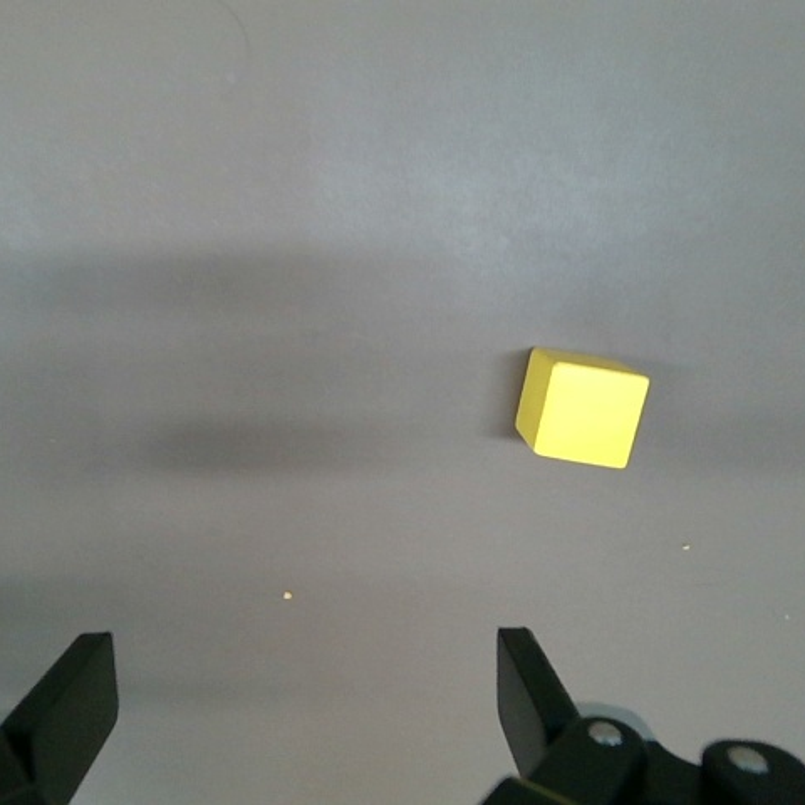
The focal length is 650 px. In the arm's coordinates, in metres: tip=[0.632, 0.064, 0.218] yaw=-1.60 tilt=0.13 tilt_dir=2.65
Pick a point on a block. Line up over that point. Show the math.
Block: at (579, 406)
Spot straight below the gripper: (349, 419)
Offset right in the image ≈ 0.116 m
Offset up in the image ≈ 0.019 m
Image right, in the arm's axes = (cos(yaw), sin(yaw)) = (cos(-1.60), sin(-1.60)) = (-0.029, -1.000)
Image up, in the arm's axes = (-sin(yaw), cos(yaw)) = (1.000, -0.029)
Move = offset right × image right + offset up × image up = 0.116 × (-0.029, -1.000) + 0.019 × (1.000, -0.029) = (0.016, -0.117) m
Target = tip + move = (0.632, 0.064) + (0.016, -0.117) = (0.648, -0.053) m
Length of the move = √(0.016² + (-0.117)²) = 0.118 m
Lined up before moving (within 0.02 m)? 0.118 ≥ 0.02, so no
